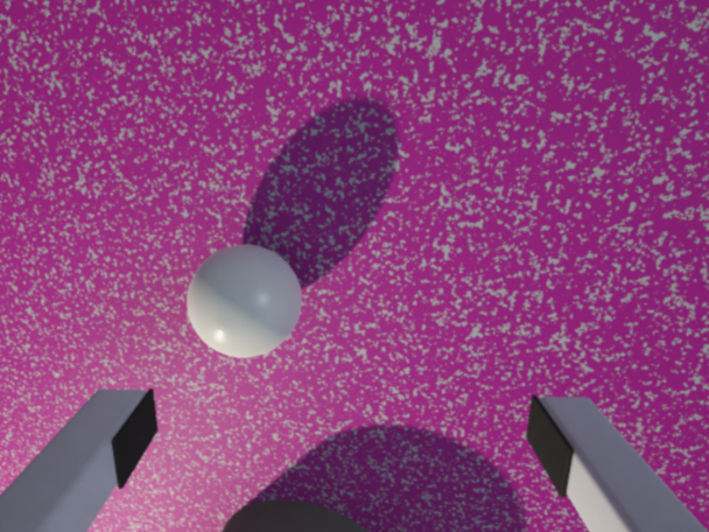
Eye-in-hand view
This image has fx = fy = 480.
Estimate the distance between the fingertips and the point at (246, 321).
74 mm
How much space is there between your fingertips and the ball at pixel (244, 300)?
75 mm
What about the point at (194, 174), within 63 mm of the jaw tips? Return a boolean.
false
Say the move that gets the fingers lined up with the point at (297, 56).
left: 16 mm, up: 78 mm
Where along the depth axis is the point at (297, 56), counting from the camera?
166 mm
